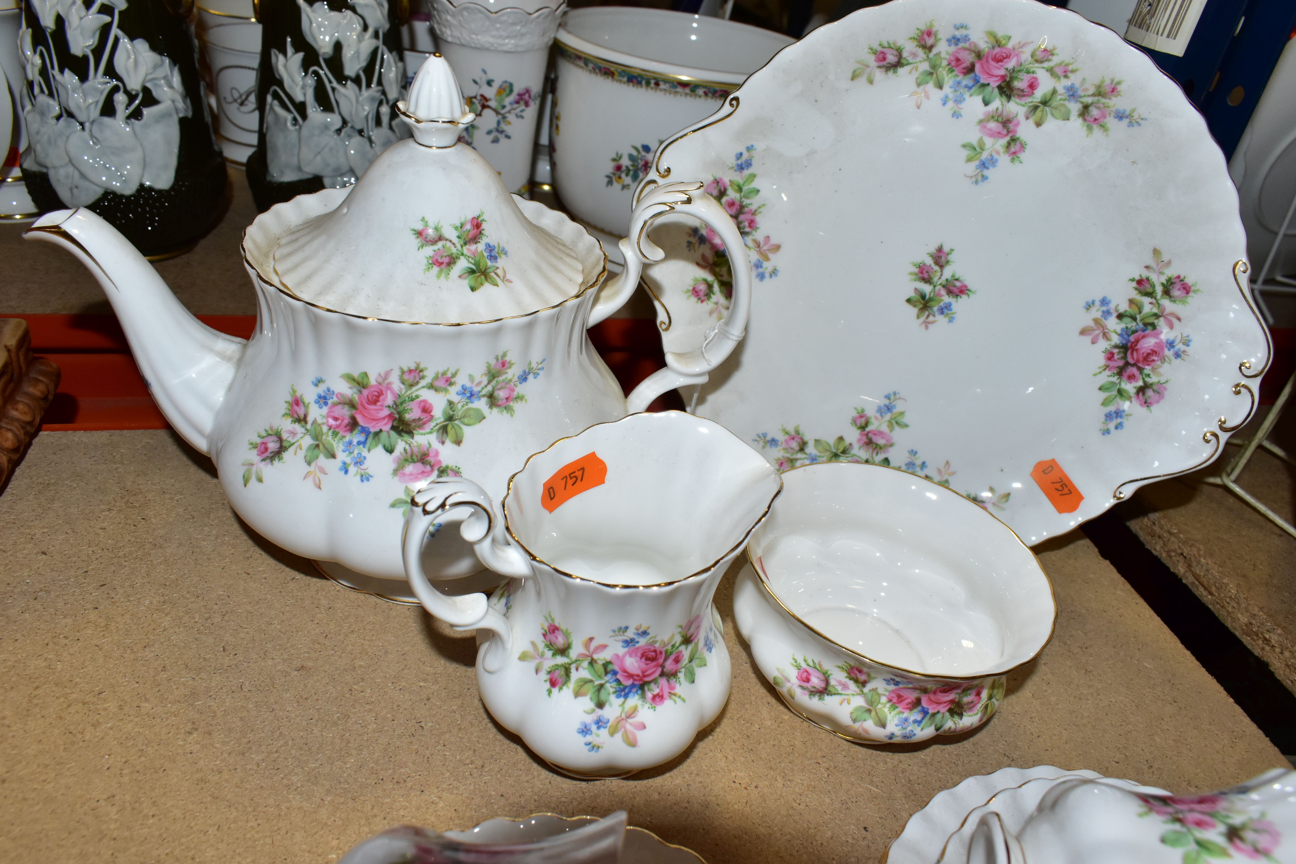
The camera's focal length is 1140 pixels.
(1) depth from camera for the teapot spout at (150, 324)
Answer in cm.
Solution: 38.4 cm.
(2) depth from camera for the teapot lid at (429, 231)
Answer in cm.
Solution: 36.2 cm.
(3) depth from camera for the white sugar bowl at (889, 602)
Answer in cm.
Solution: 43.3 cm.
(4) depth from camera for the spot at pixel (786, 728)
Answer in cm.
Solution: 40.0 cm.
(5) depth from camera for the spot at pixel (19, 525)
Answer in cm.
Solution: 42.9 cm.
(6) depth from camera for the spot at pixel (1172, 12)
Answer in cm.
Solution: 44.4 cm.
